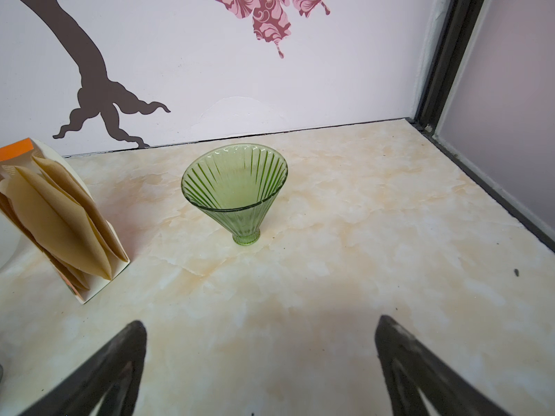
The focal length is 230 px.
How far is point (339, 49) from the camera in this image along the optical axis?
15.90 inches

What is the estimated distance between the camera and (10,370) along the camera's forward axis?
0.577 feet

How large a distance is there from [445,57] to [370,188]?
0.277 meters

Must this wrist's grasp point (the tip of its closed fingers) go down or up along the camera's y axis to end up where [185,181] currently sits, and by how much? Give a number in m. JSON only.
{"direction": "up", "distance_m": 0.069}

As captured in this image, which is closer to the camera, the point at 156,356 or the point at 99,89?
the point at 156,356

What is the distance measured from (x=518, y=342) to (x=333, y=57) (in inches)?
16.27

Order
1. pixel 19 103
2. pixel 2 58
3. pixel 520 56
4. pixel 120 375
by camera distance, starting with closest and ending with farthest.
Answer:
pixel 120 375
pixel 520 56
pixel 2 58
pixel 19 103

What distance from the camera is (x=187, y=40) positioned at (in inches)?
14.75

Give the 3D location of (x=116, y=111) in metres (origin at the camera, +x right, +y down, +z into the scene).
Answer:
(-0.319, -0.178, 0.431)

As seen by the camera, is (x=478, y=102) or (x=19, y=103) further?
(x=19, y=103)

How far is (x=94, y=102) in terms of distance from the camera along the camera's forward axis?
1.371 feet

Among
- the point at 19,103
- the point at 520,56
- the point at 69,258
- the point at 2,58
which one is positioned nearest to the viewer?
the point at 69,258

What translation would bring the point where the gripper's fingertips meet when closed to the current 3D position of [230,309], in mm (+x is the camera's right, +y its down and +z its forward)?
(-33, 35, 107)

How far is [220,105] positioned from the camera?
0.439 meters

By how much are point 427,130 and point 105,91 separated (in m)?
0.605

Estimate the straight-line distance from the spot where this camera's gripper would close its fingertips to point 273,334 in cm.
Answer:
10.3

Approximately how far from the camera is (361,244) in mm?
244

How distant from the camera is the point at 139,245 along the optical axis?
0.259 meters

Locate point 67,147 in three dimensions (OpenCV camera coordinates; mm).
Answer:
(-448, -120, 458)

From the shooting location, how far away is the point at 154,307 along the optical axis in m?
0.207

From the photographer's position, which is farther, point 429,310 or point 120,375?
point 429,310

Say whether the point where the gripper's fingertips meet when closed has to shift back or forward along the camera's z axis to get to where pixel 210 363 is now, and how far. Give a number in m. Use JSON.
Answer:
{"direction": "forward", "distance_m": 0.079}

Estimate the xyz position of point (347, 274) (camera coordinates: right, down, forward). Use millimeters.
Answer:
(62, 56, 221)

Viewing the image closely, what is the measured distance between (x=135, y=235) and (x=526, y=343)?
35.8 cm

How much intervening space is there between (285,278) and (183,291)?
0.318 feet

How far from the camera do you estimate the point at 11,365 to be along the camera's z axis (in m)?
0.178

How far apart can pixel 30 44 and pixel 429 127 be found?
0.720 meters
